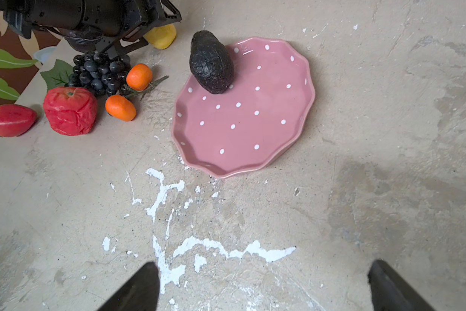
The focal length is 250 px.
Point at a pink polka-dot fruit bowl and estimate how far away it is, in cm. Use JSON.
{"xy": [236, 128], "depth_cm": 32.6}
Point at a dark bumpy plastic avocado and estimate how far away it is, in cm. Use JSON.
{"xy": [210, 61], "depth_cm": 32.1}
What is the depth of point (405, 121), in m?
0.270
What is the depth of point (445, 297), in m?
0.201
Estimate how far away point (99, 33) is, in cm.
33.7
